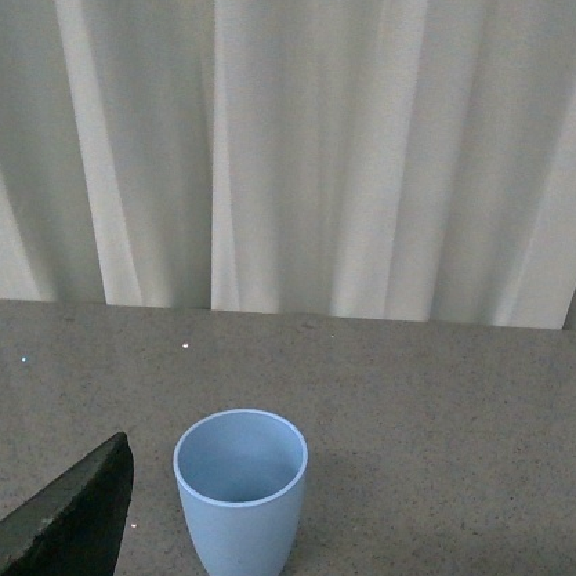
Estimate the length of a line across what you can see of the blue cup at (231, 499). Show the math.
Real size ≈ 7.1 cm
Endpoints: (180, 493), (299, 507)
Size in pixels = √((299 − 180)² + (507 − 493)²) = 120 px
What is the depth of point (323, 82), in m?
0.545
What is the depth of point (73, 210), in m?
0.651
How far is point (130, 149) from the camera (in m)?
0.574
